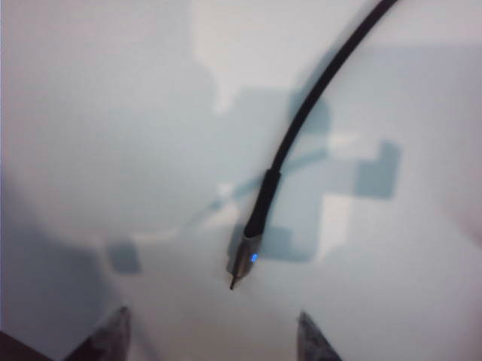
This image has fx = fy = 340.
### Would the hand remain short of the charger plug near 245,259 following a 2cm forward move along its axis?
yes

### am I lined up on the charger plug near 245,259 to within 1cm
no

